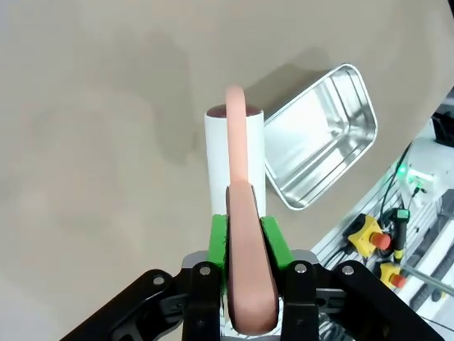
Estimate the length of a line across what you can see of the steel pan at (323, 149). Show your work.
True size ≈ 17.8 cm
Edges: (268, 176), (370, 98)
Size in the image = √((370 - 268)² + (176 - 98)²) = 128 px
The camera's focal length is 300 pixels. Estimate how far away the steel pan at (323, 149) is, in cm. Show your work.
Distance from the camera = focal length · true size / size in the image = 300 · 17.8 / 128 = 41.7 cm
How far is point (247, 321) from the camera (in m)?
0.098
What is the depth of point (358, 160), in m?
0.475
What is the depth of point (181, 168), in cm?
34.9
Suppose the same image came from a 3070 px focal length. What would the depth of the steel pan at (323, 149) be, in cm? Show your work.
Distance from the camera = focal length · true size / size in the image = 3070 · 17.8 / 128 = 426.9 cm
